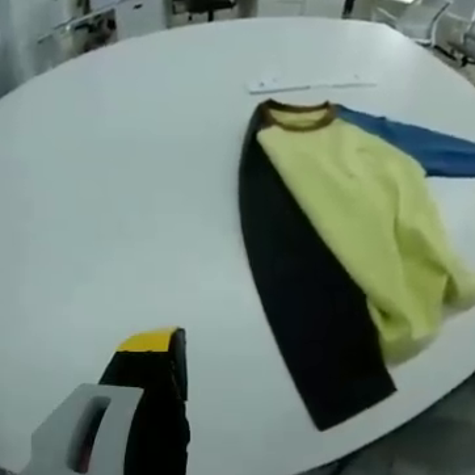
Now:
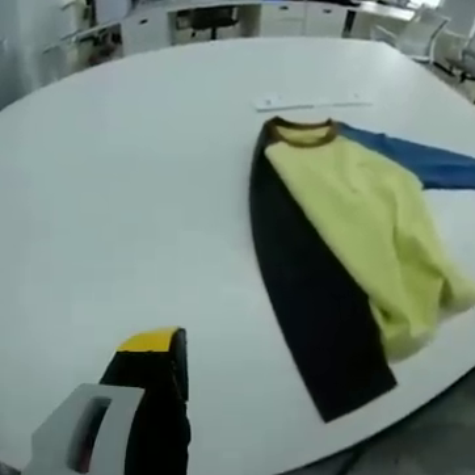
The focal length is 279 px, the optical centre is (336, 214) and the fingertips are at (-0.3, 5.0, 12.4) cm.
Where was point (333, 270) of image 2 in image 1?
[329, 265]
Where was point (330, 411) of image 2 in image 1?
[324, 418]
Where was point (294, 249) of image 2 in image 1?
[286, 241]
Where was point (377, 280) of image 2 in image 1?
[375, 276]
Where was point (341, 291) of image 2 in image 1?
[335, 283]
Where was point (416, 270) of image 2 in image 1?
[419, 266]
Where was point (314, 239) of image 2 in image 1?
[307, 230]
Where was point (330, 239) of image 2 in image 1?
[324, 230]
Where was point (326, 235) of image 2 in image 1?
[320, 226]
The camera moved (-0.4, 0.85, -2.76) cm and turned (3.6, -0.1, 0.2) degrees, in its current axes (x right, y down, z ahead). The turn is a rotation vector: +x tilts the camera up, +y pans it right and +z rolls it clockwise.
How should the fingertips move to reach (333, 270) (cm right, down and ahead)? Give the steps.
In image 1: (329, 265)
Lens distortion: small
Corrected for the turn = (329, 265) rotated by (-3.6, 0.1, -0.2) degrees = (330, 283)
Shift in y = 283 − 270 = 13 px
Pixels from centre = 283 − 214 = 69 px
Depth = (focal length × move down − pixels from centre × move ahead) / shift = (279 × 0.85 − 69 × (-2.76)) / 13 = (237.15 − (-190.44)) / 13 = 427.59 / 13 = 32.9 cm
Right of the camera = (x − centre x) × depth / focal length = (333 − 336) × 32.9 / 279 = -0.4 cm
Down from the camera = (y − centre y) × depth / focal length = (270 − 214) × 32.9 / 279 = 6.6 cm
Offset = (right, down, depth) − fingertips = (-0.4, 6.6, 32.9) − (-0.3, 5.0, 12.4) = (-0.1, 1.6, 20.5) cm
Is that point where the fingertips would close? no
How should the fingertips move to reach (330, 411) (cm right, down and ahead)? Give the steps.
In image 1: (324, 418)
Lens distortion: too large to triangulate
Depth ≈ 22.4 cm
Right of the camera ≈ -0.6 cm
Down from the camera ≈ 19.3 cm
Offset = (right, down, depth) − fingertips = (-0.6, 19.3, 22.4) − (-0.3, 5.0, 12.4) = (-0.3, 14.3, 10.0) cm
Is that point where the fingertips would close? no
